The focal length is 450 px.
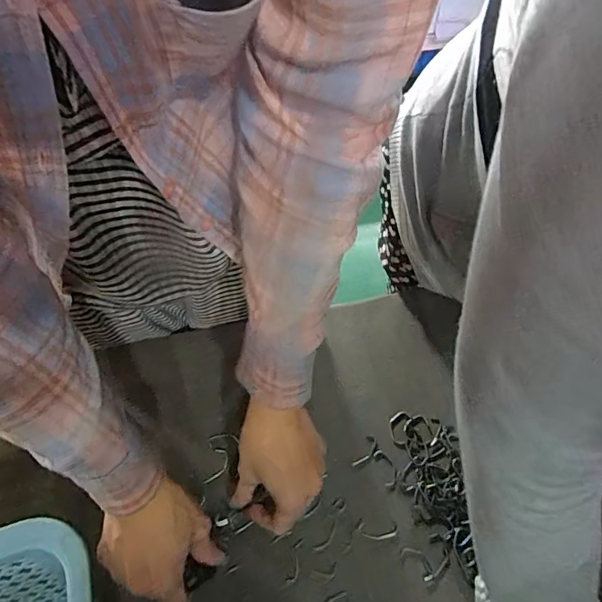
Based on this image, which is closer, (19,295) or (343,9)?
(343,9)

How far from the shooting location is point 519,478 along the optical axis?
231 mm

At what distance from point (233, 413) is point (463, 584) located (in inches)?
10.54

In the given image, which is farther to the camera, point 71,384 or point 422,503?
point 422,503

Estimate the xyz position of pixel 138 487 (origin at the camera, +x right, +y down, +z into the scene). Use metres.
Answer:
(-0.118, 0.135, 0.328)

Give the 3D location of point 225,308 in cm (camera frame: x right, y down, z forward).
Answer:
(-8.9, 0.9, 53.6)

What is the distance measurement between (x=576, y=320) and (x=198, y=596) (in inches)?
15.27

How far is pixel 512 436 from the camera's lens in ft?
0.73

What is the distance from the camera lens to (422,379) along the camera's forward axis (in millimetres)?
508

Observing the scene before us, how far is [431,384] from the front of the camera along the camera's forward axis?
504 mm

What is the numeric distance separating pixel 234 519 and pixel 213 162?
0.32 metres

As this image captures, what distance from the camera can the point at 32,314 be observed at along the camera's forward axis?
26.7 centimetres

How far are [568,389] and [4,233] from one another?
298mm

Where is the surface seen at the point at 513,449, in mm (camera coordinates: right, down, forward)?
(105, 74, 225)

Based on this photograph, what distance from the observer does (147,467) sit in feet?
1.10

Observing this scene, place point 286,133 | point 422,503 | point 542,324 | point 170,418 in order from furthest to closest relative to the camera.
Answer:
point 170,418, point 422,503, point 286,133, point 542,324

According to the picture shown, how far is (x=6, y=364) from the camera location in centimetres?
25.7

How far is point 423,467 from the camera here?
0.46 m

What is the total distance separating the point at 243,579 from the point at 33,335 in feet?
0.94

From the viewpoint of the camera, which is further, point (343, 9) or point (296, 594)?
point (296, 594)

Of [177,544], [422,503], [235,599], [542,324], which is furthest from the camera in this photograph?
[422,503]

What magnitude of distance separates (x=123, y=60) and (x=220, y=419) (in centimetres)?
38.1

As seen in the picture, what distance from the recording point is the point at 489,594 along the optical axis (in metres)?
0.32
